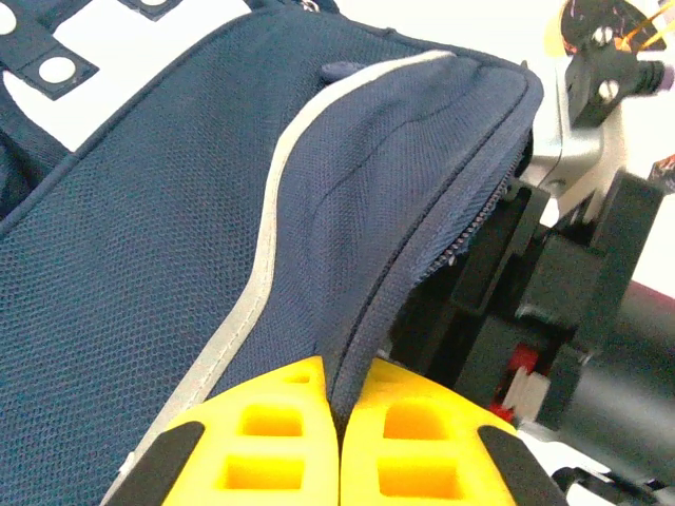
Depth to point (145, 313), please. around 13.5 centimetres
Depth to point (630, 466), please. around 10.1 centimetres
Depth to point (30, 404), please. around 13.0 centimetres
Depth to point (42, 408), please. around 13.0 centimetres
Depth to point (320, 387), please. around 7.6 centimetres
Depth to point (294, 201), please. around 12.4 centimetres
